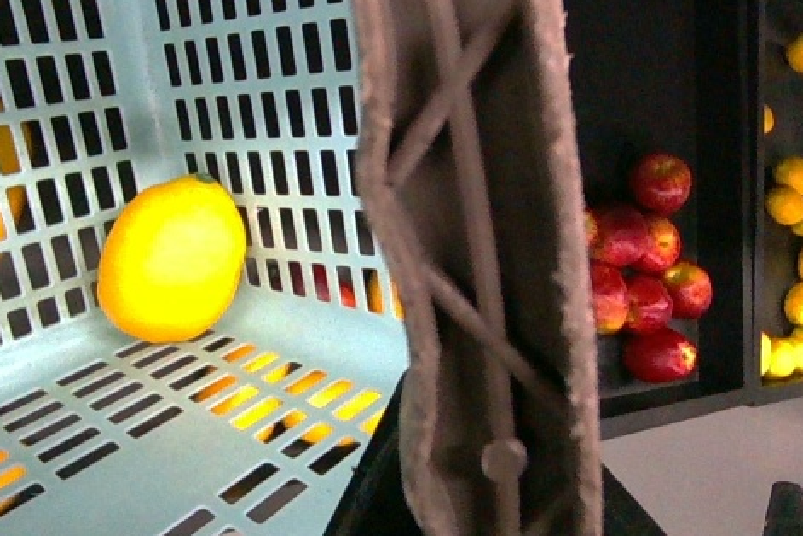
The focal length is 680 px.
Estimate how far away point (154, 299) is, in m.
0.292
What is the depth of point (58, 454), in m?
0.248
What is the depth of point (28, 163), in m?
0.290
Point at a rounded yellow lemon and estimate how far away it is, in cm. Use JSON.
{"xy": [174, 248], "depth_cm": 29.0}
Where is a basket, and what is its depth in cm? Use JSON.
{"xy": [63, 482], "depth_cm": 23.4}
